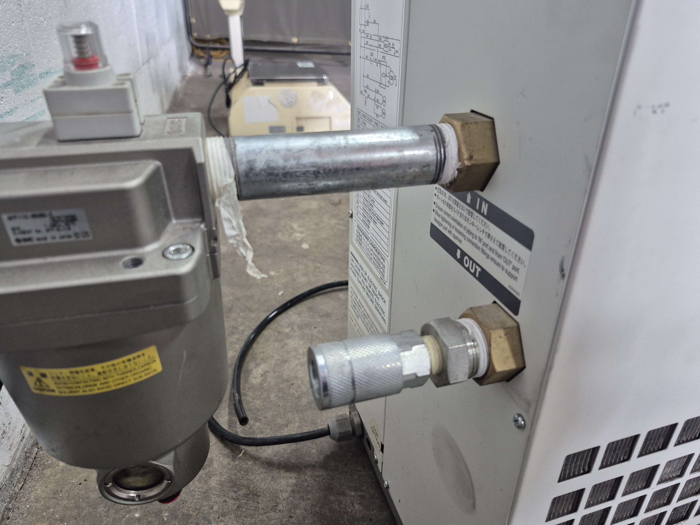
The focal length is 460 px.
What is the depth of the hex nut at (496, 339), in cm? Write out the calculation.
Endpoints: (486, 305), (502, 381)
True span ≈ 3.8 cm
Apparent span = √((502 - 486)² + (381 - 305)²) = 78 px
Distance from the camera = focal length × true span / apparent span = 460 × 3.8 / 78 = 22.4 cm
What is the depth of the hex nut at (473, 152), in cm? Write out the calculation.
Endpoints: (469, 112), (469, 191)
True span ≈ 3.8 cm
Apparent span = 191 - 112 = 79 px
Distance from the camera = focal length × true span / apparent span = 460 × 3.8 / 79 = 22.1 cm
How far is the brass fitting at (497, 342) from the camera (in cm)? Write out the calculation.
Endpoints: (485, 304), (501, 381)
True span ≈ 3.8 cm
Apparent span = √((501 - 485)² + (381 - 304)²) = 79 px
Distance from the camera = focal length × true span / apparent span = 460 × 3.8 / 79 = 22.1 cm
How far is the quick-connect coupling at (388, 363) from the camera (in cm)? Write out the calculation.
Endpoints: (310, 378), (486, 343)
True span ≈ 8.1 cm
Apparent span = √((486 - 310)² + (378 - 343)²) = 179 px
Distance from the camera = focal length × true span / apparent span = 460 × 8.1 / 179 = 20.8 cm
